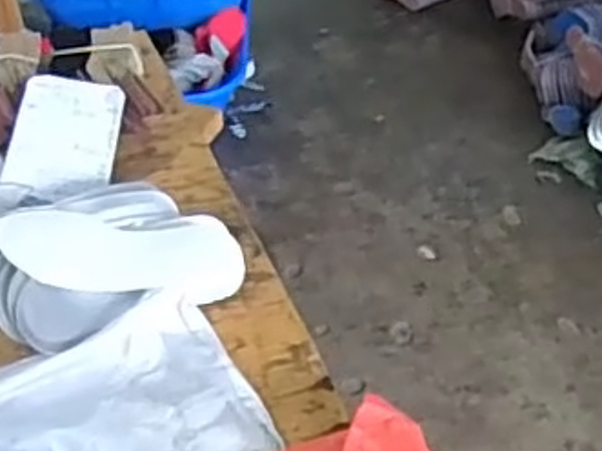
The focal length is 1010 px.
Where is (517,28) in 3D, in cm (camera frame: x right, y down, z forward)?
(55.8, -51.0, 259.4)

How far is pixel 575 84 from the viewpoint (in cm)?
228.6

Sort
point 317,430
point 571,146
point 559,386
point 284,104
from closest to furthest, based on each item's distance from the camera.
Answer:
point 317,430, point 559,386, point 571,146, point 284,104

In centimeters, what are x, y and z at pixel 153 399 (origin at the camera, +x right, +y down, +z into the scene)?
(-13.8, 16.1, 95.8)

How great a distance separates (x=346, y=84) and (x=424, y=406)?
3.283 feet

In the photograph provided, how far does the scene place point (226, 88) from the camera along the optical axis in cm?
242.1

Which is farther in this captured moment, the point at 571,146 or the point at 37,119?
the point at 571,146

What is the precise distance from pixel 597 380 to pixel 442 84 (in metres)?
0.954

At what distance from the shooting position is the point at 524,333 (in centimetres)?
191.4

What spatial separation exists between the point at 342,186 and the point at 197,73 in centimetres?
42.9

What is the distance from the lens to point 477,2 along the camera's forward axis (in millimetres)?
2784

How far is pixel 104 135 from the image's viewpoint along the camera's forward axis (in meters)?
1.223

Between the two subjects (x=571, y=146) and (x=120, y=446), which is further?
(x=571, y=146)

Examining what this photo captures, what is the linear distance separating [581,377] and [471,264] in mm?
330

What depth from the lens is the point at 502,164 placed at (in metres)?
2.270

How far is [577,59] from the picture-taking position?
7.531ft

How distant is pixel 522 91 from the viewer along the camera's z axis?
2442 millimetres

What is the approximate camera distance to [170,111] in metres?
1.327

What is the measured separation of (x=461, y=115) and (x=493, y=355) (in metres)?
0.731

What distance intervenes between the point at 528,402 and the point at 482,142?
2.385 feet

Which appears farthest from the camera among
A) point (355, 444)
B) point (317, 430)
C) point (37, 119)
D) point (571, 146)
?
point (571, 146)

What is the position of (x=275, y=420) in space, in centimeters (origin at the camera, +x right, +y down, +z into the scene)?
(-2.4, 18.2, 96.7)
